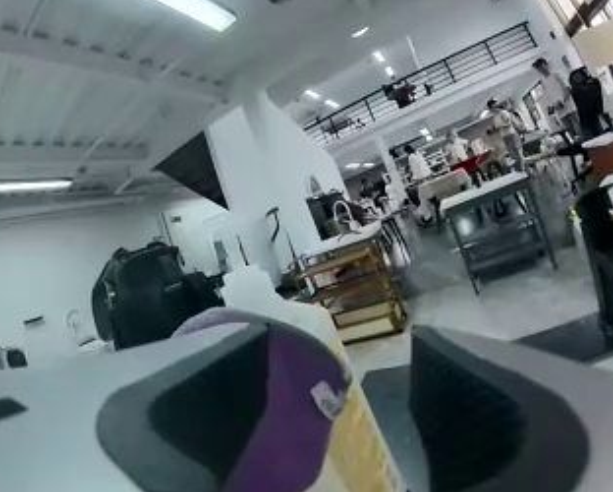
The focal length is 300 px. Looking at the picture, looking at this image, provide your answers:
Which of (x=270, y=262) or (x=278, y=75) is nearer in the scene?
(x=278, y=75)

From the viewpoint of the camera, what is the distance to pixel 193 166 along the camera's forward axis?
4.566m

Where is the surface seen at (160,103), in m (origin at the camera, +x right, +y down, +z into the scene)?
(-1.804, -1.635, 3.121)

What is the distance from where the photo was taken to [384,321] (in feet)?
7.638

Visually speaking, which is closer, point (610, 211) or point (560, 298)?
point (610, 211)

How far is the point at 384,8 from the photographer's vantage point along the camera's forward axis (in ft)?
7.227

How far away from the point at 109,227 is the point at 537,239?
594.2 centimetres

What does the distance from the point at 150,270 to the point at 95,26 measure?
204.2 cm

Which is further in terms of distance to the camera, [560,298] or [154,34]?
[154,34]

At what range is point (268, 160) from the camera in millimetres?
3113

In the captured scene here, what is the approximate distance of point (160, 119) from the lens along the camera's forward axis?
3.488 m

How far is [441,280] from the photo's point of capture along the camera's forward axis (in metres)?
2.690

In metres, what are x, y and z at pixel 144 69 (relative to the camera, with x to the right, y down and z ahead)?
(-1.592, -1.591, 2.329)

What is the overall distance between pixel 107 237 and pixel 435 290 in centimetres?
502.9

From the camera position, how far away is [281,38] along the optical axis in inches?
105.81

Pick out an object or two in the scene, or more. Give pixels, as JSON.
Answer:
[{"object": "bottle", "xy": [258, 433]}, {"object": "dispenser", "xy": [360, 463]}]

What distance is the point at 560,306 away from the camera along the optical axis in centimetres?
148.6

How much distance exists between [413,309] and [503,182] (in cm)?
132.8
